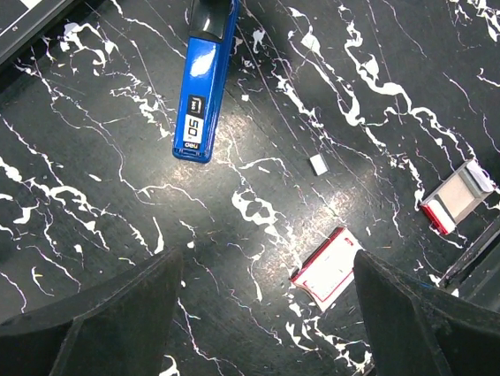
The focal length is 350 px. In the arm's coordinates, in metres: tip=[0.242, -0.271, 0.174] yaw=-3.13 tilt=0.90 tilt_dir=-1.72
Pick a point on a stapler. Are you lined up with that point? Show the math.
Stapler: pixel (214, 17)
Going straight down, the gripper lands at: (233, 237)
Gap right in the picture ~ -0.020 m
Gap up in the picture ~ 0.159 m
Picture right, in the arm's axes = (cos(yaw), sin(yaw)) = (cos(-3.13), sin(-3.13)) = (-1.000, -0.012)
Picture up, in the arm's axes = (-sin(yaw), cos(yaw)) = (0.012, -1.000)
Move = gap right * picture right + gap up * picture up = -0.020 * (-1.000, -0.012) + 0.159 * (0.012, -1.000) = (0.022, -0.159) m
Goal = tip + move = (0.242, -0.271) + (0.022, -0.159) = (0.264, -0.430) m
Length of the move = sqrt(0.022**2 + (-0.159)**2) = 0.161 m
Lined up (within 0.02 m)? 0.161 >= 0.02, so no
